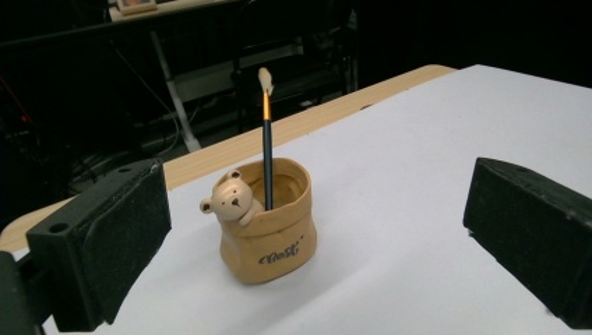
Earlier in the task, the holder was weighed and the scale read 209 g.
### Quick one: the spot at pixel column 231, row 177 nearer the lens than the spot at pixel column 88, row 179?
yes

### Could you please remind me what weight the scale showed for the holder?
209 g

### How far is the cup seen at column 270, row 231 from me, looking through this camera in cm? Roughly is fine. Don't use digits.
twenty-two centimetres

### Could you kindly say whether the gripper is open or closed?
It is open.

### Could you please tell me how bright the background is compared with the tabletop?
The background is quite dark, while the tabletop is much brighter.

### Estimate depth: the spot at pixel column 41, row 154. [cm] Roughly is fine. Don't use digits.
one hundred forty-eight centimetres

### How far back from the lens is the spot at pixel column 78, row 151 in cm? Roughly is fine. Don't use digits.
one hundred fifty-nine centimetres

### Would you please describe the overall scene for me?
A tan, sack-shaped holder with a small bear figure on its rim stands on a white surface with a light wood edge, and a slim dark-handled brush sticks up out of it. Two black gripper jaws frame the view on the left and right. Behind the table is a dim area with what looks like a dark chair and some cables.

